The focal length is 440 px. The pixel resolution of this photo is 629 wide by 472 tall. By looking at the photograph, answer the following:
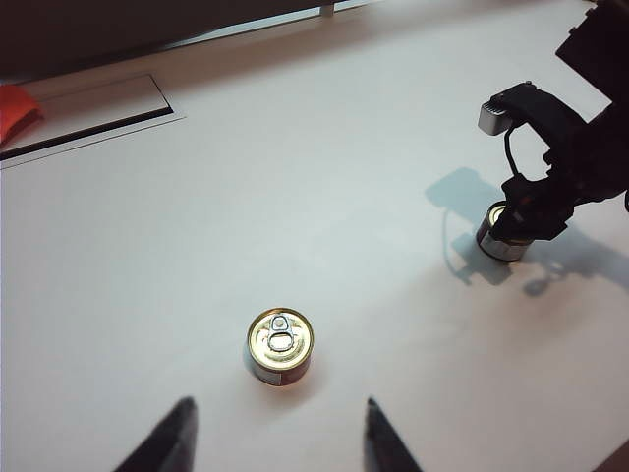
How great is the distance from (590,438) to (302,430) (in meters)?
0.24

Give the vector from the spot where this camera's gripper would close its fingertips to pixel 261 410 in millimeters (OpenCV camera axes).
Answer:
(-40, 103, 268)

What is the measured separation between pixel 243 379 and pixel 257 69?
18.03 inches

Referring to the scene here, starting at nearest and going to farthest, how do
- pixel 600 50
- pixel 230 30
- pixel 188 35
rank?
pixel 600 50 < pixel 188 35 < pixel 230 30

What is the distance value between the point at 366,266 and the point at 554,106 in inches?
8.72

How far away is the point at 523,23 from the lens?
0.80 m

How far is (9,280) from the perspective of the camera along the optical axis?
41.8cm

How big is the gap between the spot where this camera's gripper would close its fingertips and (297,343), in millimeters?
269

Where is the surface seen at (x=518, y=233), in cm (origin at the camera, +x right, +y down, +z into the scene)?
(18.4, -0.4, 42.3)

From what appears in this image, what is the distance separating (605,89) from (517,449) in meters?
0.28

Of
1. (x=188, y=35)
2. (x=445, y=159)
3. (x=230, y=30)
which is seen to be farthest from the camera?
(x=230, y=30)

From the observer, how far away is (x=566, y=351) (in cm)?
41.4

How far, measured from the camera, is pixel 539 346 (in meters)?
0.42

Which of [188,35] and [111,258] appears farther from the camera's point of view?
[188,35]

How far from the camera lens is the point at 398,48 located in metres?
0.72

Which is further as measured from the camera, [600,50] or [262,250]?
[262,250]

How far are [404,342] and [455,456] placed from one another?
99 millimetres

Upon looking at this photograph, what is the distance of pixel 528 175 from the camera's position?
1.827 ft

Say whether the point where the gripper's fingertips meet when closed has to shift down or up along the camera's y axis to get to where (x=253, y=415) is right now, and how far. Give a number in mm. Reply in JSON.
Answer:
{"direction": "down", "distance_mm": 106}

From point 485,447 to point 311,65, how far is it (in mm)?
548

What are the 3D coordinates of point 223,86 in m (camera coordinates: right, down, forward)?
(-0.138, -0.211, 0.623)

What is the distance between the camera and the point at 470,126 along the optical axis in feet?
2.00

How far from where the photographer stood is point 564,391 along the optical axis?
39.1 centimetres

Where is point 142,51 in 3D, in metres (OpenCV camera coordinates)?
(-0.264, -0.272, 0.658)

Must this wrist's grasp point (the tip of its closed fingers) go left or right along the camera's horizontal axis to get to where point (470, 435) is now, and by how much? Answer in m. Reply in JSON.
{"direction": "right", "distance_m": 0.129}

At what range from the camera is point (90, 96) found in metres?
0.59
